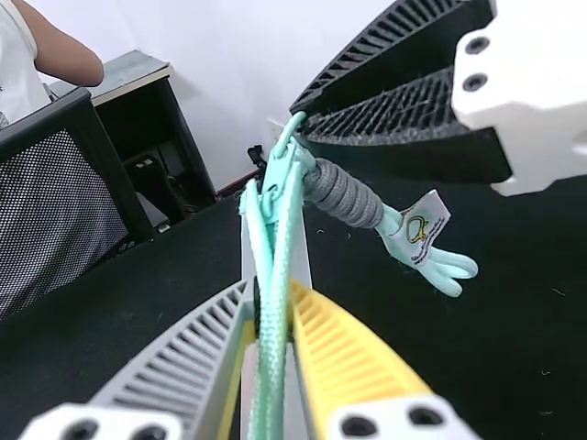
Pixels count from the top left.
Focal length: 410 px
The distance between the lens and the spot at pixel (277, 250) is 14.0 centimeters.
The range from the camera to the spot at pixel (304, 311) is 12.7 centimeters.
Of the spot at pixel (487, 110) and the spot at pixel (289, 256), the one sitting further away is the spot at pixel (289, 256).
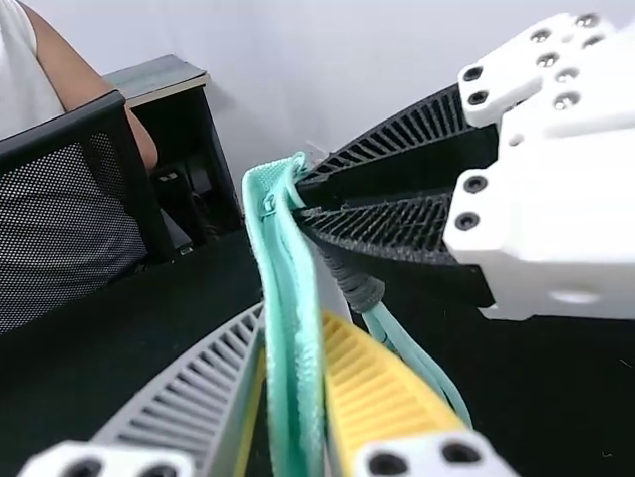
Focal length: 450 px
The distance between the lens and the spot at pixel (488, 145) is 16.3 centimeters.
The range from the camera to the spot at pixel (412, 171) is 18.1 centimeters.
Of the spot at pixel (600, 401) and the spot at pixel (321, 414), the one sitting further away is the spot at pixel (600, 401).
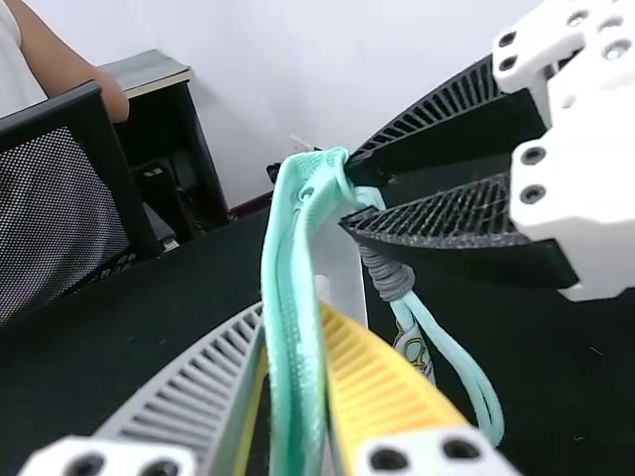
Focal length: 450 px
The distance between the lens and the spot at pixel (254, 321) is 13.3 centimeters.
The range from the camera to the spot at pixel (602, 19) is 11.3 centimeters.
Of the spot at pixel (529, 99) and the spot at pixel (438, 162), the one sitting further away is the spot at pixel (438, 162).
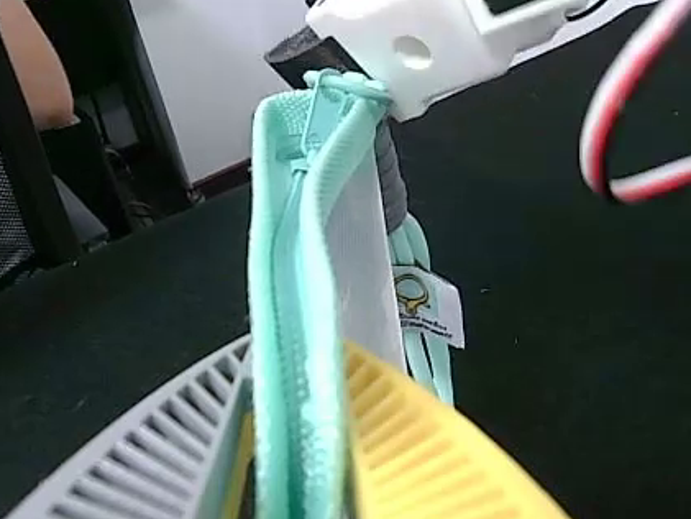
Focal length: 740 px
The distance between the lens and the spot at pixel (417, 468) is 10.7 centimeters.
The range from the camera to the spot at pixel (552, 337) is 43.0 centimeters.
